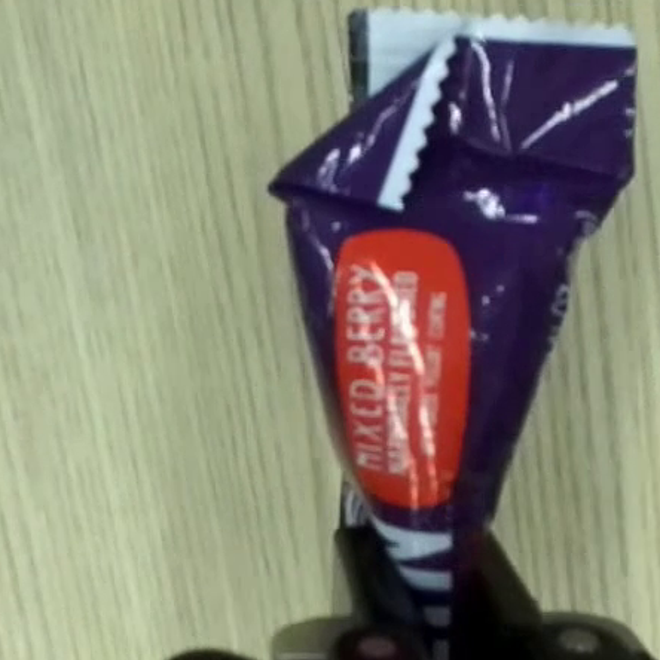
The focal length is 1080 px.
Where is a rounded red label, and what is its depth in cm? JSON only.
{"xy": [405, 342], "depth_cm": 13.7}
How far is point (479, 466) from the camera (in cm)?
14.3
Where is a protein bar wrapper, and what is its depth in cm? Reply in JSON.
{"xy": [451, 193], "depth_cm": 13.1}
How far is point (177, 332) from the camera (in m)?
0.23
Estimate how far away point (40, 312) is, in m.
0.24
